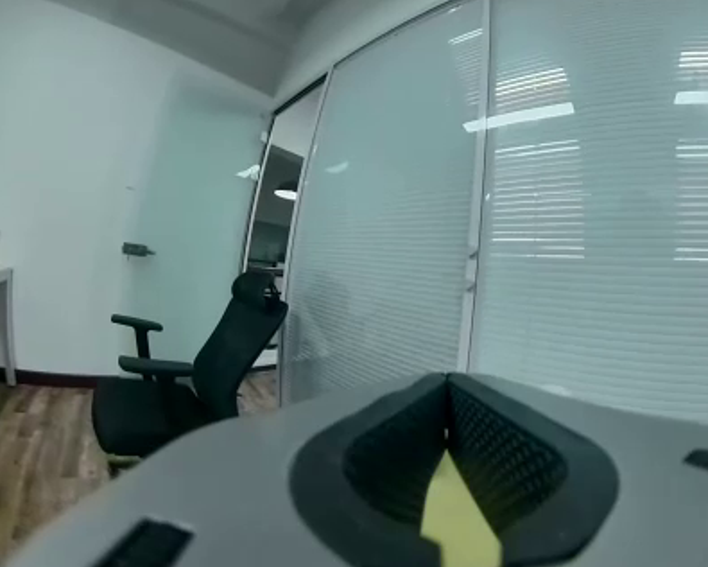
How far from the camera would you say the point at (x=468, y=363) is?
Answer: 0.69 metres
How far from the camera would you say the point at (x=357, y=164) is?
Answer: 1.12 metres
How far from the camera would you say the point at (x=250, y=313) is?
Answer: 1.23 metres
